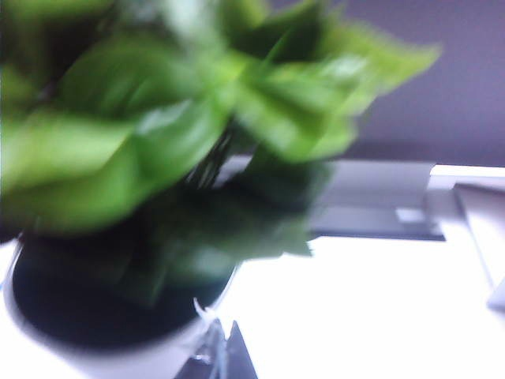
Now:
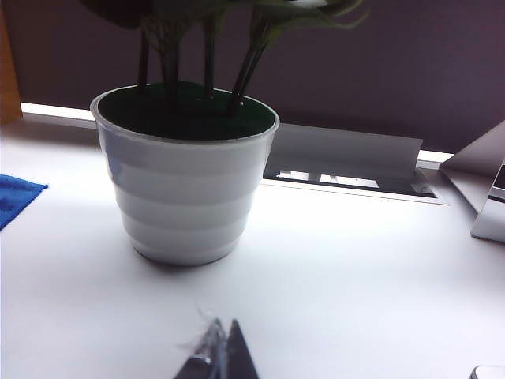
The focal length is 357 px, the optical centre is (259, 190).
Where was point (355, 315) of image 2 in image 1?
out of view
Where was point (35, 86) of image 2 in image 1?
out of view
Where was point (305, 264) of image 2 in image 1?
out of view
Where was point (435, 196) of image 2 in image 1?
[444, 238]
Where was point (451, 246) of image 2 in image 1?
[458, 331]
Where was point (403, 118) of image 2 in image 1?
[412, 136]
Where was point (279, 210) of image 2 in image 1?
[262, 288]
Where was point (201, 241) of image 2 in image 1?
out of view
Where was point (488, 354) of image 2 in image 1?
out of view
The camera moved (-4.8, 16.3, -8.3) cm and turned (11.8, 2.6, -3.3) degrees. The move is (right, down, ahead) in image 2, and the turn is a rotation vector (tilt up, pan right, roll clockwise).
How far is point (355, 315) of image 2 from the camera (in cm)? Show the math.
In image 1: out of view, so can't triangulate
Estimated depth ≈ 31.1 cm
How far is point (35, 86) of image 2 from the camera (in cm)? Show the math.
In image 1: out of view, so can't triangulate
Estimated depth ≈ 60.7 cm
